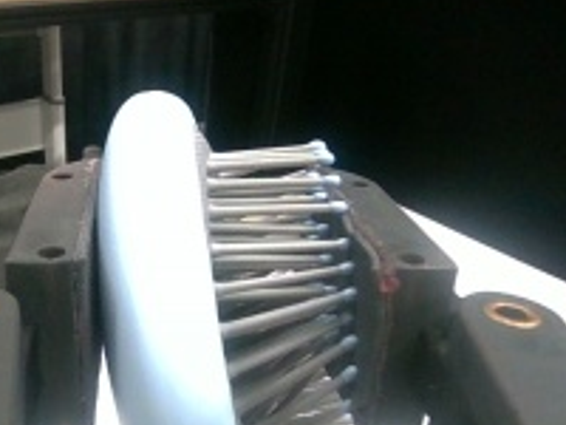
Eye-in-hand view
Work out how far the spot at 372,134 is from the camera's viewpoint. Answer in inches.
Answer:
Approximately 59.5 inches.
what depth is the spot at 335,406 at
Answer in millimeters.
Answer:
100 millimeters, roughly.
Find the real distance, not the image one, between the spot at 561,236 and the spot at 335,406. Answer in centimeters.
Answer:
About 126.3 centimeters apart.
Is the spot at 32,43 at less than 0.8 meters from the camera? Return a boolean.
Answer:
False
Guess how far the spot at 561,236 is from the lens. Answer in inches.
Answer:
Depth: 49.5 inches.
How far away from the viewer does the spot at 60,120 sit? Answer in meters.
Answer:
Somewhere near 1.665 meters.
